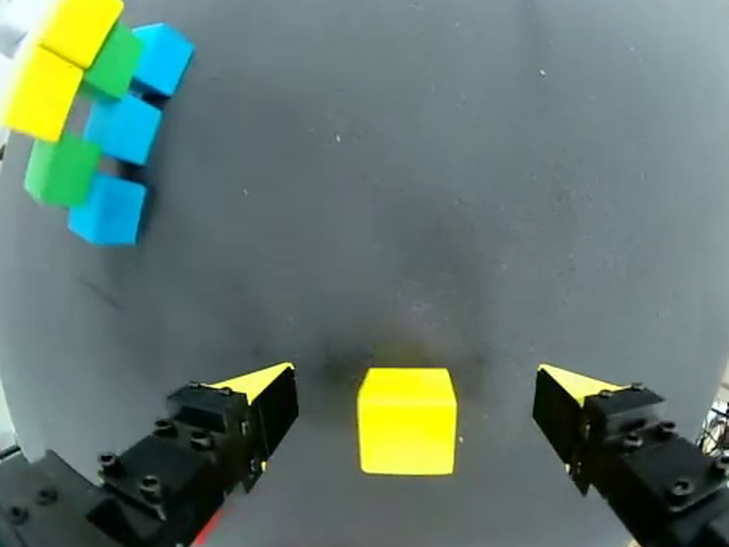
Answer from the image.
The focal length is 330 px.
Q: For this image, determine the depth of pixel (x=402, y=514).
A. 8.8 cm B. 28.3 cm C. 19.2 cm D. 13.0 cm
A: D.
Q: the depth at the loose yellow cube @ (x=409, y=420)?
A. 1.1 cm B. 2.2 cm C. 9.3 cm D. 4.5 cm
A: C.
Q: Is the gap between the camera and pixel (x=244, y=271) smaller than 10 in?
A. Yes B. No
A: A.
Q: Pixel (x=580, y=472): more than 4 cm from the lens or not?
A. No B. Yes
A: B.
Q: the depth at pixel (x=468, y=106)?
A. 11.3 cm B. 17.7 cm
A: A.
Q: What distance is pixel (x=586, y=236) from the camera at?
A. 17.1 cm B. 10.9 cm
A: B.
